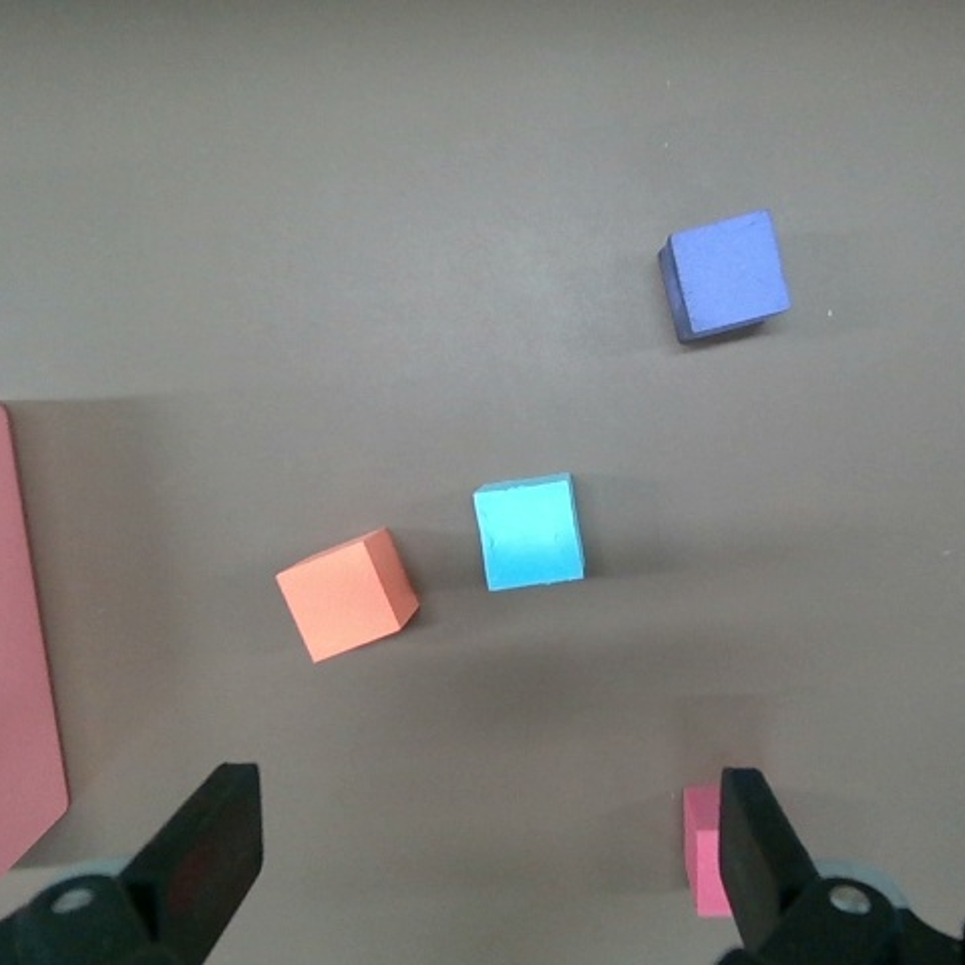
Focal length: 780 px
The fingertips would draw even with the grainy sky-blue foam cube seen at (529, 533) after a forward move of 30.6 cm.
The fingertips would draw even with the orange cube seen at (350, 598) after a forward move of 30.9 cm.
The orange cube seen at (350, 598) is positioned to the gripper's left.
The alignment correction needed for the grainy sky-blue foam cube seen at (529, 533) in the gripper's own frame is 0.2 cm to the right and 1.0 cm up.
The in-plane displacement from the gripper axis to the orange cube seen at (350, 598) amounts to 10.7 cm to the left and 3.0 cm down.
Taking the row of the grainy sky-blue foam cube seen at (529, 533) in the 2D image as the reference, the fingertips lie below it.
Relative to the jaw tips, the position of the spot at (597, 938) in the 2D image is lower.
